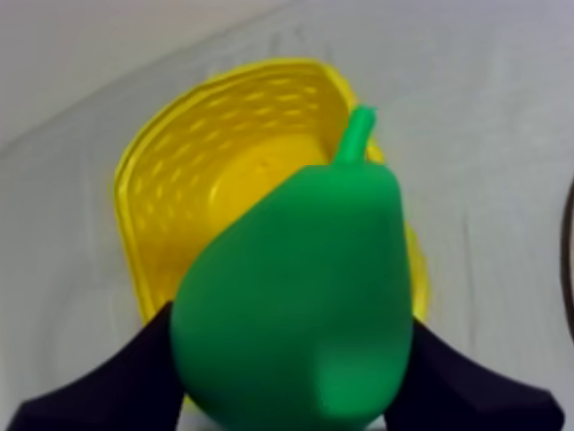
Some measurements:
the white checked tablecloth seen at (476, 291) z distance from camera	Can't see any white checked tablecloth
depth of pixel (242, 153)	0.404 m
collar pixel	Not in view
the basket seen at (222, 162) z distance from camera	0.402 m
